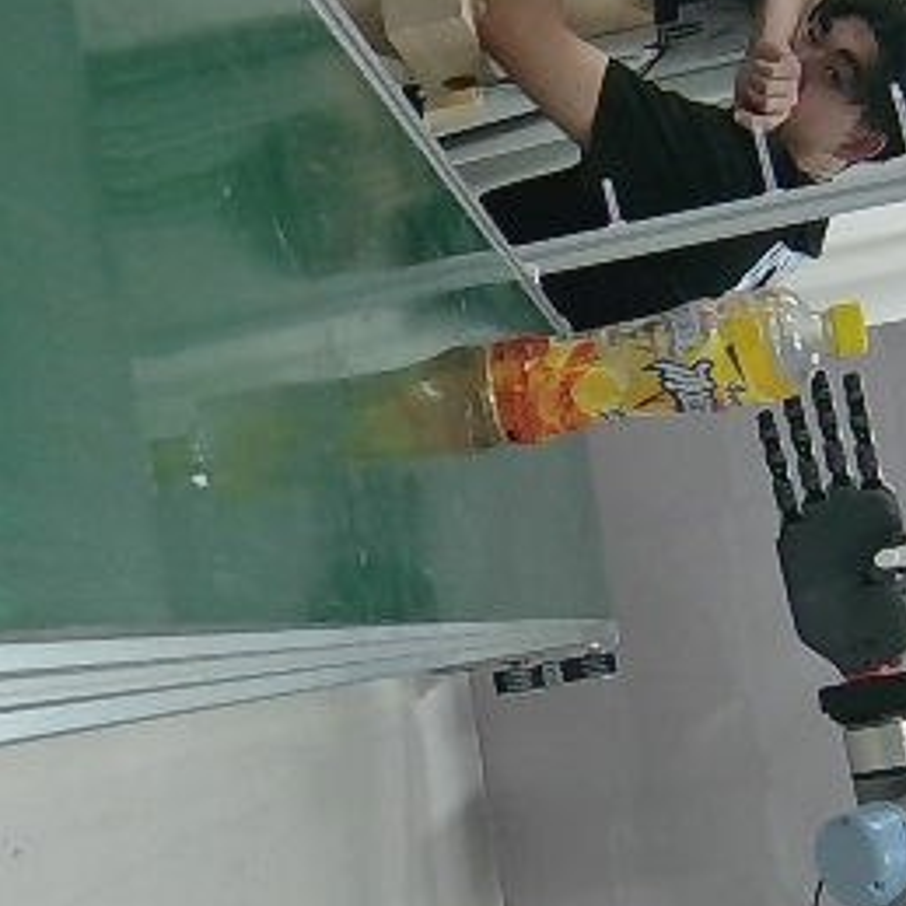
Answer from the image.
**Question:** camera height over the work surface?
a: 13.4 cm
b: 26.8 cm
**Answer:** a

